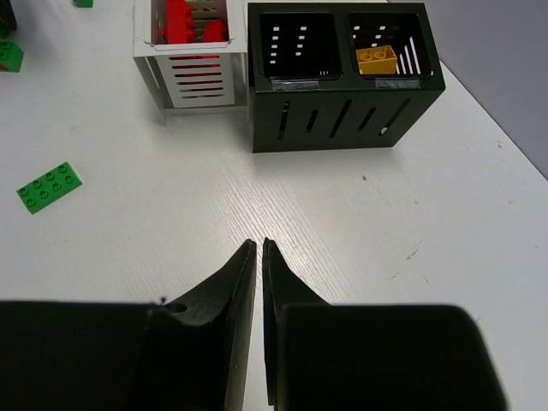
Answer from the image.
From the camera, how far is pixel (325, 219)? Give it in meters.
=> 0.415 m.
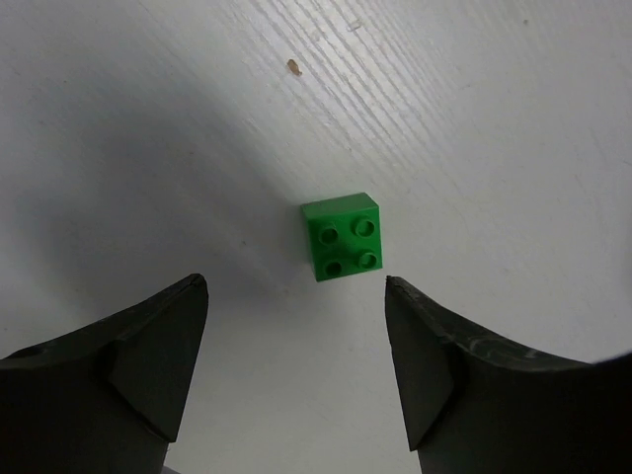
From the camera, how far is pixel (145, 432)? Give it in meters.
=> 0.095 m.
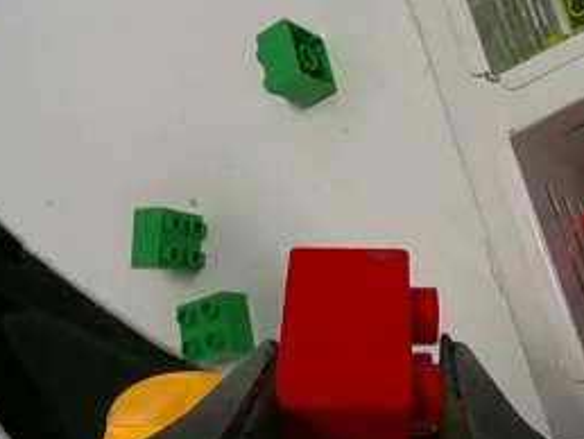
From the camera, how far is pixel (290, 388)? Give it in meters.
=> 0.123 m.
